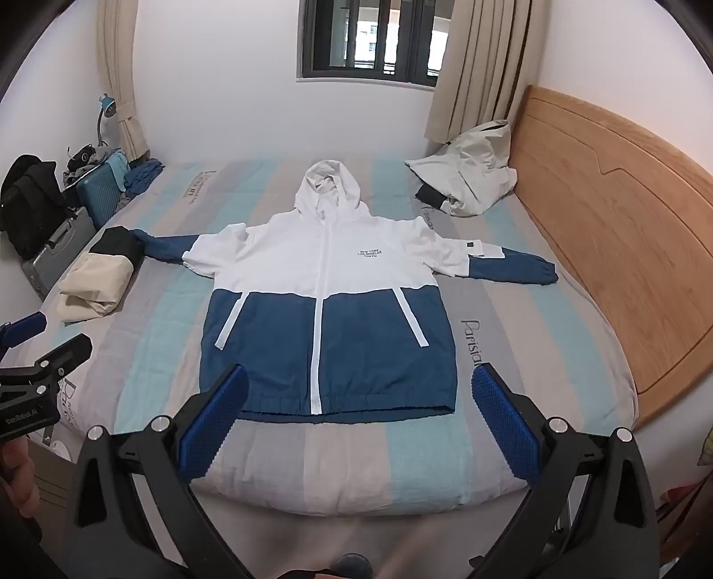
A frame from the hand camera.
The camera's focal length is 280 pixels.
### Looking from the camera, how much further away is the spot at pixel (263, 318) than the spot at pixel (424, 516)? Give it in centimetres.
18.5

### Looking from the camera, how much further away is the spot at pixel (176, 152) than the spot at pixel (489, 320)? Give it in centimetres.
49.3

### Looking from the camera, how much further away is the spot at pixel (545, 254) than the spot at pixel (543, 447)? Give it in centimetres.
73.0

### How far is the spot at pixel (545, 254) to the spot at pixel (176, 152)? Give it in centimetres.
174.1

### How far is it from the spot at pixel (489, 320) over to the spot at pixel (543, 447)? Give it in centimetres.
57.0

